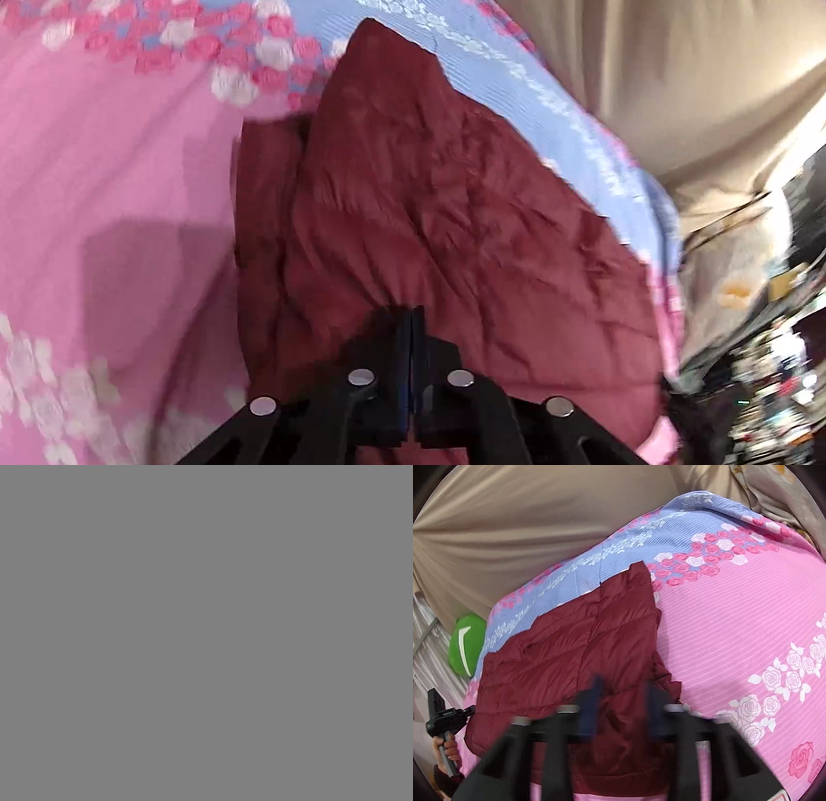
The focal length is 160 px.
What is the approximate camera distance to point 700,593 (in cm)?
21.3

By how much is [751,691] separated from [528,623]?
56.1 centimetres

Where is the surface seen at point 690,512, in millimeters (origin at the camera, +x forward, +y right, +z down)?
(292, 183, -334)

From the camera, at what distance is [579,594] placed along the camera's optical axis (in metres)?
0.378

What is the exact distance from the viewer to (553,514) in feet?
1.145

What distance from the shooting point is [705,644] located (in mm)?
165

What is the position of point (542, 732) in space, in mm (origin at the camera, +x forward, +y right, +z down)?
(65, -39, 46)

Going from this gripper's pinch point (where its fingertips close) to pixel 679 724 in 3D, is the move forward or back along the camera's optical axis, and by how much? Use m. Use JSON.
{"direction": "back", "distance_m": 0.064}

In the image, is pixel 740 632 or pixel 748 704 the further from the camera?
pixel 740 632

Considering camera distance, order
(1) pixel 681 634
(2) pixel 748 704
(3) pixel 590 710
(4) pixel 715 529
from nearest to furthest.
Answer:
(3) pixel 590 710
(2) pixel 748 704
(1) pixel 681 634
(4) pixel 715 529

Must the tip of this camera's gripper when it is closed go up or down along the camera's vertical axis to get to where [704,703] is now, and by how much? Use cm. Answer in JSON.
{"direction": "down", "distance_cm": 2.2}

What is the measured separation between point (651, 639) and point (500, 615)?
2.327 ft

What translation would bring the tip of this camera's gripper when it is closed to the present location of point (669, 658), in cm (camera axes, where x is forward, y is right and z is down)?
(4.7, 5.5, -1.6)

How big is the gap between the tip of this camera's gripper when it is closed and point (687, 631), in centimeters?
11.3

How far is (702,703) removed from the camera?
0.128 metres

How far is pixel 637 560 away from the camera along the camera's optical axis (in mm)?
331

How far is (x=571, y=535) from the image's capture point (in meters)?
0.436

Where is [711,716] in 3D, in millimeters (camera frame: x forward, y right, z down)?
(116, 82, 67)

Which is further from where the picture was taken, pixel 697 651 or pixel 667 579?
pixel 667 579

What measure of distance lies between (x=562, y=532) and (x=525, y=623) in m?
0.330

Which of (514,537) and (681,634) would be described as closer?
(681,634)

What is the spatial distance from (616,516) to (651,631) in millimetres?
457

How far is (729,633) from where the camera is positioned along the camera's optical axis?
0.511ft

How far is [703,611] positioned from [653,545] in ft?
0.776

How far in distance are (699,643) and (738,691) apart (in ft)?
0.245

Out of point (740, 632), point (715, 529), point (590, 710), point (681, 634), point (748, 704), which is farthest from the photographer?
point (715, 529)

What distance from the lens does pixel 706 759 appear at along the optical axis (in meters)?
0.091
